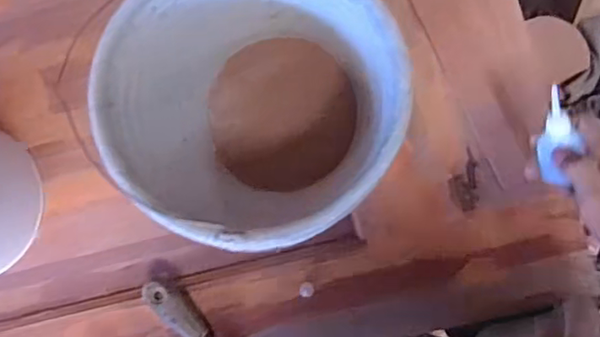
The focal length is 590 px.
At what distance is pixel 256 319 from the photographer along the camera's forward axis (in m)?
0.613

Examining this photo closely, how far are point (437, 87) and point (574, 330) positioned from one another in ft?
0.859

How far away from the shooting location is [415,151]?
60.6 cm

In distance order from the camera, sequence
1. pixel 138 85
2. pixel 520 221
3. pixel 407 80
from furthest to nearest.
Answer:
pixel 520 221
pixel 138 85
pixel 407 80

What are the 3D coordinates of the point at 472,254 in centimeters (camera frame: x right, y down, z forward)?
(17.4, 8.8, 59.9)

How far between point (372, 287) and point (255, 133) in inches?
8.31

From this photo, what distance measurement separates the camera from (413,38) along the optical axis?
2.011ft

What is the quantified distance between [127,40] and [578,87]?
1.524 ft

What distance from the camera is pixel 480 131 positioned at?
595 millimetres

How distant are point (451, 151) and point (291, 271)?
0.205 m

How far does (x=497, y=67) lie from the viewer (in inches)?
23.35

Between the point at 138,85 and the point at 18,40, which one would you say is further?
the point at 18,40

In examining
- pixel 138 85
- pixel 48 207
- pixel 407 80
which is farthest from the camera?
pixel 48 207

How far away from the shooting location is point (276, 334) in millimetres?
612

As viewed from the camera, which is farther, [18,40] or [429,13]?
[18,40]

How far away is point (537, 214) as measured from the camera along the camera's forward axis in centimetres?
58.1

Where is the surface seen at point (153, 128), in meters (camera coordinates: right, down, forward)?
(-0.138, -0.037, 0.551)

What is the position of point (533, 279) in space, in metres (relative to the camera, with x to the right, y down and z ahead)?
(0.229, 0.109, 0.582)

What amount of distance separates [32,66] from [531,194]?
1.855ft

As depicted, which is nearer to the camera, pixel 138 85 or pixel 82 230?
pixel 138 85

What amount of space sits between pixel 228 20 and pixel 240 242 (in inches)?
8.61

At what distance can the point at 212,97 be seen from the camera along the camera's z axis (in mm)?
689

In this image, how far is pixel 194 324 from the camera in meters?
0.599
